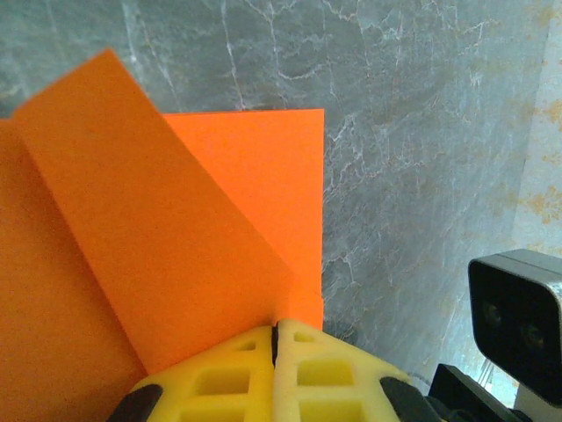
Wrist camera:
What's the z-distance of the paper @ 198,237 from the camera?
approx. 2.7 inches
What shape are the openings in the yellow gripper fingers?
They are roughly rectangular, with slightly rounded corners.
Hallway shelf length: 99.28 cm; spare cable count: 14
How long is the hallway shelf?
99.28 cm
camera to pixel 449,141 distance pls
approx. 7.8 inches
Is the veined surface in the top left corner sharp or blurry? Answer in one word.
Blurry
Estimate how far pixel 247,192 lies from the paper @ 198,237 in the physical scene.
approx. 0.7 inches
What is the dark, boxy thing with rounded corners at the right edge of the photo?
A camera or sensor
